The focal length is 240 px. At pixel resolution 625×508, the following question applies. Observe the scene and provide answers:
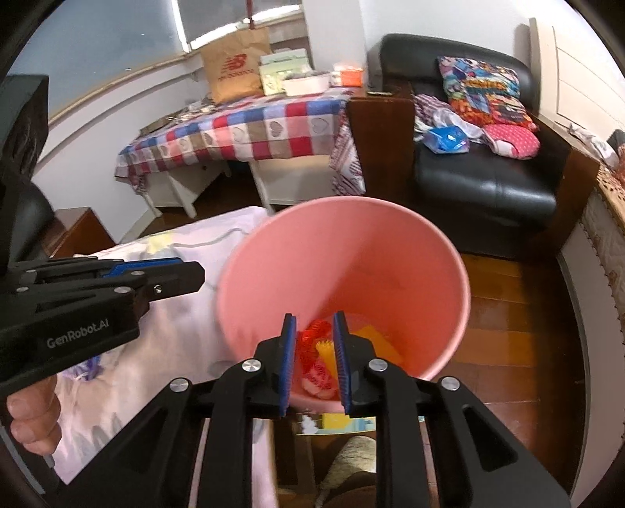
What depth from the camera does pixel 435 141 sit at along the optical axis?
59.6 cm

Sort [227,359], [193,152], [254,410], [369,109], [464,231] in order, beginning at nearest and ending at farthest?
[254,410] → [227,359] → [369,109] → [464,231] → [193,152]

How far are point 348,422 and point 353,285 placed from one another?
217mm

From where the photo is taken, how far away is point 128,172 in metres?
1.02

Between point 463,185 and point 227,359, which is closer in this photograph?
point 227,359

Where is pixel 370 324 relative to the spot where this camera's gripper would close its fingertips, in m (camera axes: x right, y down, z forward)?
(0.088, 0.068, 0.230)

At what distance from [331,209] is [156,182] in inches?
50.67

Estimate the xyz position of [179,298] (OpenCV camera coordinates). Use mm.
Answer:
(-161, 49, 254)

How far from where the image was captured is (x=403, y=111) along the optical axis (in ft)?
1.69

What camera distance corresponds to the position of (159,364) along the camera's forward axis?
0.655ft

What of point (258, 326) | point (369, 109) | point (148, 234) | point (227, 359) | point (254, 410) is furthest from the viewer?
point (148, 234)

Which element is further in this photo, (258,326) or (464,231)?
(464,231)

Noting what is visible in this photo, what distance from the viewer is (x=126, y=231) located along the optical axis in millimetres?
1180

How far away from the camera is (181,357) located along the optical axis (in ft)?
0.67

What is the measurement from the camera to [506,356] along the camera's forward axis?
20.45 inches

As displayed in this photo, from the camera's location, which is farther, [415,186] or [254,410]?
[415,186]

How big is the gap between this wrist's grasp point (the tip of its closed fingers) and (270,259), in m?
0.16

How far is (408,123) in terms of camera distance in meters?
0.54

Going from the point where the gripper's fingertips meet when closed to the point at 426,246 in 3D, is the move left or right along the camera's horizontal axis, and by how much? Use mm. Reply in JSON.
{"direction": "right", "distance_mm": 118}

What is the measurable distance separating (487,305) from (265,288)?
0.76m

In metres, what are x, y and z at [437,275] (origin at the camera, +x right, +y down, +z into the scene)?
(0.125, 0.018, 0.219)

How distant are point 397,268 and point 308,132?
58.6 cm

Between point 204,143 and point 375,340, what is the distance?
0.92 metres

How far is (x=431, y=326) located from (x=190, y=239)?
12.54 inches

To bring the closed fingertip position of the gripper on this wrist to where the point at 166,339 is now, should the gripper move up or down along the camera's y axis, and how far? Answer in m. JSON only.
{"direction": "down", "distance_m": 0.054}

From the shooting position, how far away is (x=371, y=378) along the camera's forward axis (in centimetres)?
7.4

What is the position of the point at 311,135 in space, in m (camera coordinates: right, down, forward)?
(-0.007, -0.391, 0.704)
